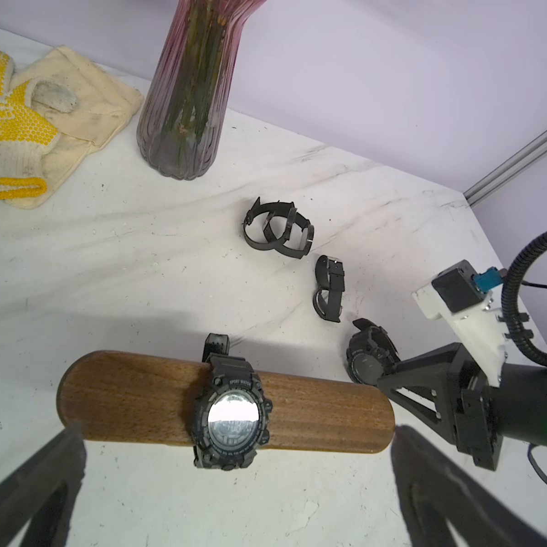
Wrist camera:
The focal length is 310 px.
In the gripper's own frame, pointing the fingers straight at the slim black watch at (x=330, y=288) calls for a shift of 11.2 cm right and 10.6 cm down.
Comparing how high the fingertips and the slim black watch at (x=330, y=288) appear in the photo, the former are lower.
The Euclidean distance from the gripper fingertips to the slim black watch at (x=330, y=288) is 31.3 cm.
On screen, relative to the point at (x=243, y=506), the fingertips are higher.
